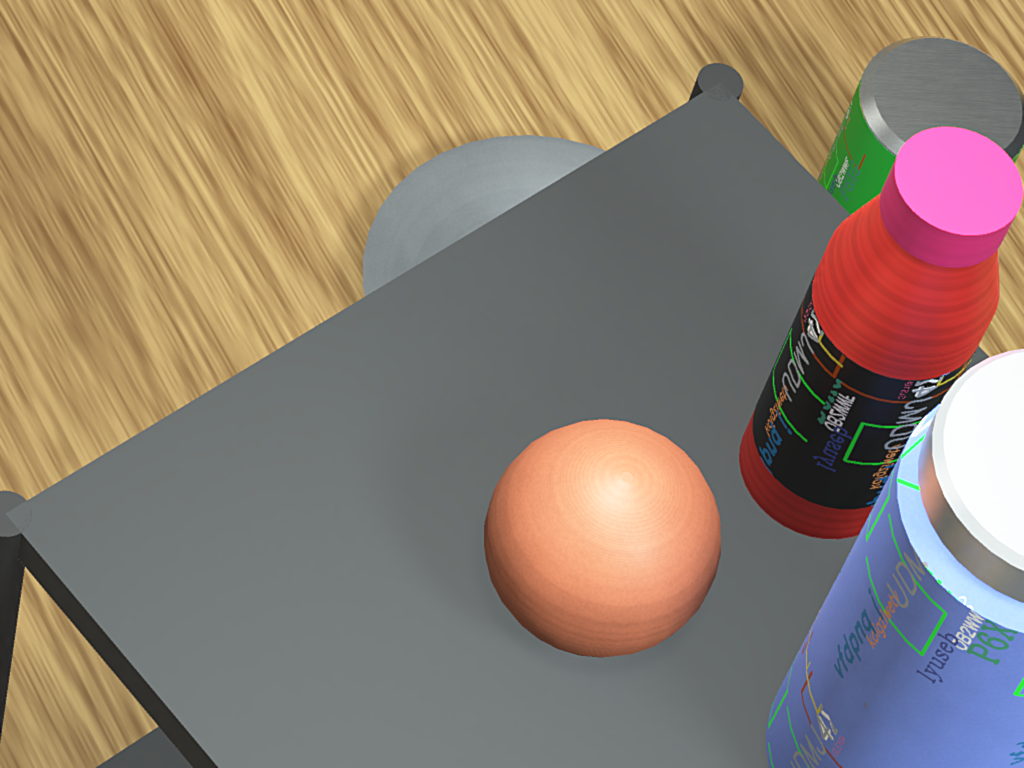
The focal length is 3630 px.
Prompt: Straight-line distance, the bottle @ (881, 333) to the ball @ (602, 538)?
[A] 4 cm
[B] 8 cm
[C] 1 cm
[D] 2 cm
Response: B

Prompt: In this picture, how far from the camera is the bottle @ (881, 333)?
[A] 133 cm
[B] 212 cm
[C] 53 cm
[D] 84 cm
Response: D

Prompt: in the picture how much farther away the spot at pixel (378, 216) is than the ball @ (602, 538)
[A] 57 cm
[B] 28 cm
[C] 14 cm
[D] 7 cm
Response: A

